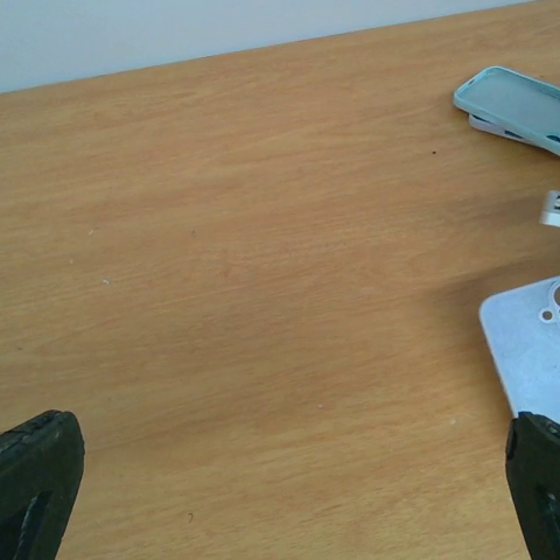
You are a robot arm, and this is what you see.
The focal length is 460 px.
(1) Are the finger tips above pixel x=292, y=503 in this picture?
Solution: Yes.
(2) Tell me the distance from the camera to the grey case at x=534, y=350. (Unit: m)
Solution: 0.319 m.
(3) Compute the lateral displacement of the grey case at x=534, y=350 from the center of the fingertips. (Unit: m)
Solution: Right: 0.167 m.
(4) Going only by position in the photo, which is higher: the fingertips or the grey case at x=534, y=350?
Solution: The grey case at x=534, y=350.
